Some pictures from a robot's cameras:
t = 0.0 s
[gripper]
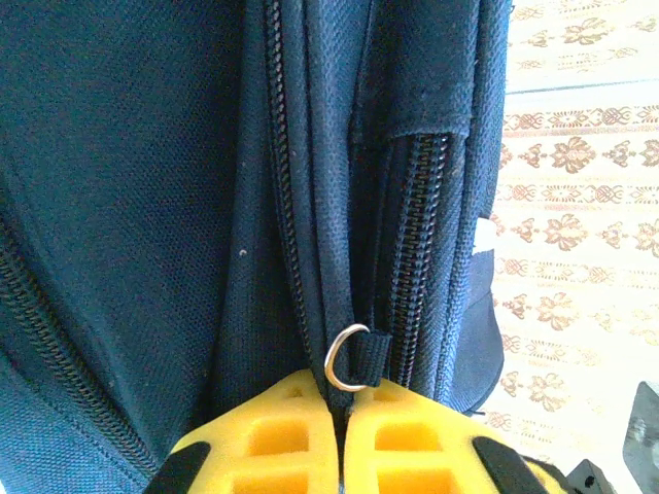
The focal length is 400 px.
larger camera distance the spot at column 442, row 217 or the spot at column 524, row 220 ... The spot at column 524, row 220
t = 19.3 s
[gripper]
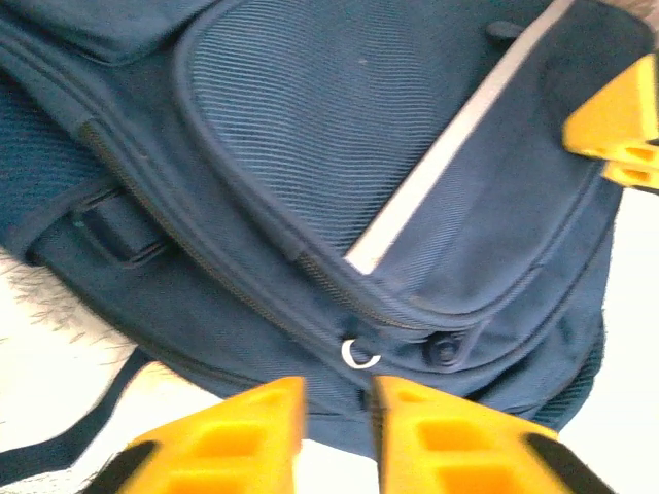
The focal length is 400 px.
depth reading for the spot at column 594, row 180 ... 0.180 m
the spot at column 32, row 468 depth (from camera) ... 0.173 m
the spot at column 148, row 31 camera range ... 0.136 m
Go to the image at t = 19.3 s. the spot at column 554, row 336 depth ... 0.204 m
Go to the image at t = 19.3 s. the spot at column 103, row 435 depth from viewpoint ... 0.186 m
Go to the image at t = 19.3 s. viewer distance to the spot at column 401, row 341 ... 0.149 m
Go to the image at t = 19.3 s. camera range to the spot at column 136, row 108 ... 0.134 m
